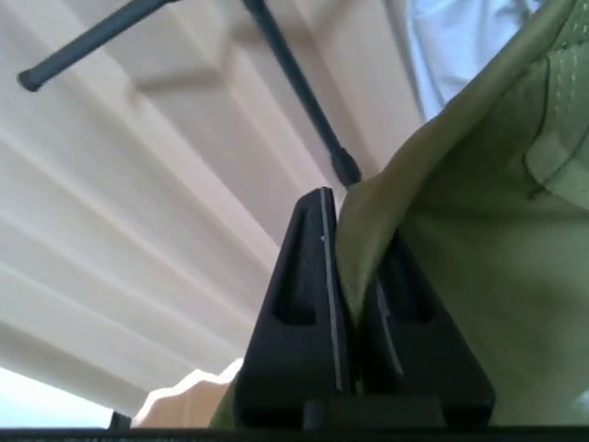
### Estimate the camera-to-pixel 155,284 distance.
approximately 979 millimeters

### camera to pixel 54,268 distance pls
approximately 902 millimeters

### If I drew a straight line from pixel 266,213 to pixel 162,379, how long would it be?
approximately 926 millimeters

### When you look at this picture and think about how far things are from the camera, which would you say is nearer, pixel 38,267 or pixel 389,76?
pixel 389,76

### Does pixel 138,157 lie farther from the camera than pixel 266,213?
no

